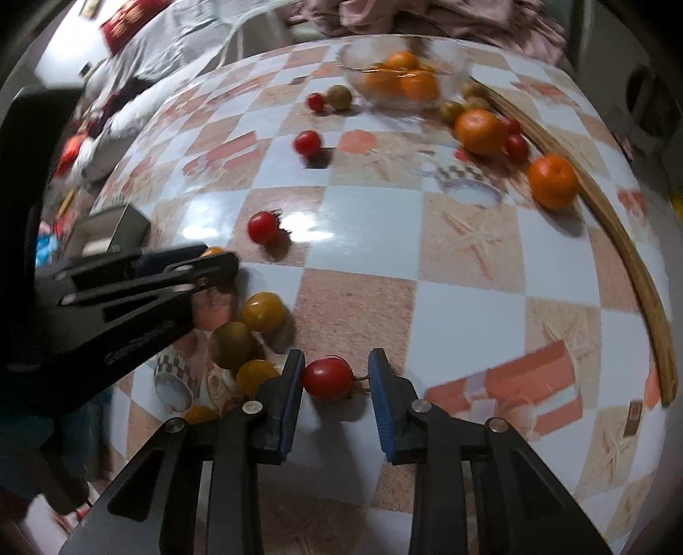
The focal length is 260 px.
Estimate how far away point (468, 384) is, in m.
0.115
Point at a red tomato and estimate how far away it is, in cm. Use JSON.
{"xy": [328, 379], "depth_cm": 11.1}
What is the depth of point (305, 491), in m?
0.113
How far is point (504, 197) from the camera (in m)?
0.142
